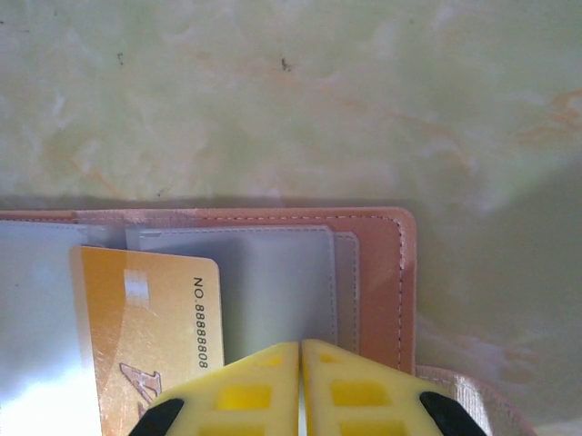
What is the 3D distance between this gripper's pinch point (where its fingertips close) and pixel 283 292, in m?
0.018

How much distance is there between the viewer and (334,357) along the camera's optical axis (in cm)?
8.0

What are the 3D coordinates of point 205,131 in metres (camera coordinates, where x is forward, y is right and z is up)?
(0.102, -0.025, 0.025)

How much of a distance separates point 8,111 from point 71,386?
100 mm

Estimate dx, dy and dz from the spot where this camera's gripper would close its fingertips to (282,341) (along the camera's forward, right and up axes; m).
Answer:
(0.008, -0.005, 0.002)

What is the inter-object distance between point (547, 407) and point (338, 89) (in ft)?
0.305

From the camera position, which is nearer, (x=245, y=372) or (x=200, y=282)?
(x=245, y=372)

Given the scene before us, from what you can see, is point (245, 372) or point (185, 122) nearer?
point (245, 372)

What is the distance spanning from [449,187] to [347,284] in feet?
0.116

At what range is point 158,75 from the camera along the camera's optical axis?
10.4cm

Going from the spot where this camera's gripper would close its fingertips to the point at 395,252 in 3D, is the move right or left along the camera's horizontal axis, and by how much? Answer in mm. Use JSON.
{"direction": "right", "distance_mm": 24}

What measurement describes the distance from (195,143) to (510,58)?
82 mm

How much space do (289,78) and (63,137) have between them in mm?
80

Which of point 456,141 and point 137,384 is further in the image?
point 137,384

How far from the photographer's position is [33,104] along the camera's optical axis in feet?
0.390

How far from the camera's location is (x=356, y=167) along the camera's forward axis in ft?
0.298

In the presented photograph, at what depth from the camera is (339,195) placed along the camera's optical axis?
93 mm

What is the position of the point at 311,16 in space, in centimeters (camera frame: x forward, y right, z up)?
(9.0, 0.5, 5.2)

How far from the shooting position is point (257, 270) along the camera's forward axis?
100 millimetres

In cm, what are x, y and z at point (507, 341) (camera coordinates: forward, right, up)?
(8.5, 5.2, -3.0)

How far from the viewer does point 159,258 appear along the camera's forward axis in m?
0.103

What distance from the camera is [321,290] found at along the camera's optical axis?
3.76 inches

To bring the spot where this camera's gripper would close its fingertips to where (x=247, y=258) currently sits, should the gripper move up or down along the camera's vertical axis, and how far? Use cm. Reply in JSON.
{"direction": "up", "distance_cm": 2.5}

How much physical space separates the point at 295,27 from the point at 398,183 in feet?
0.158

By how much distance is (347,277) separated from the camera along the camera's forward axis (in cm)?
9.4
